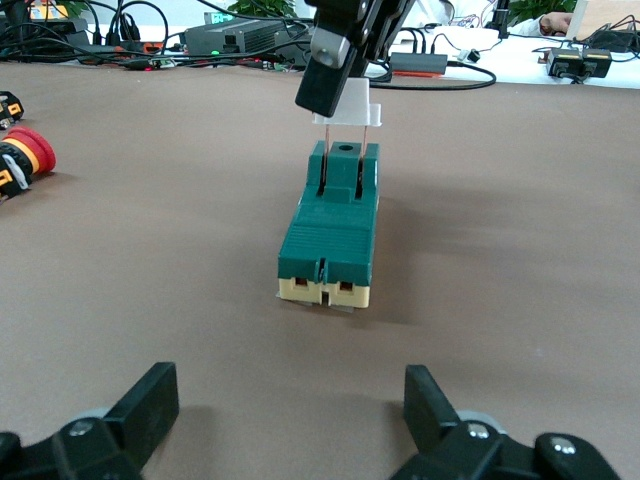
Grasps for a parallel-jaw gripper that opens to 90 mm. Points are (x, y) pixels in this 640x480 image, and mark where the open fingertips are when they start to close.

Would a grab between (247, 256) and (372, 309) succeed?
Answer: No

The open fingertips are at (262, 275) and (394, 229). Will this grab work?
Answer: Yes

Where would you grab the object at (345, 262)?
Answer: [[281, 214], [395, 224]]

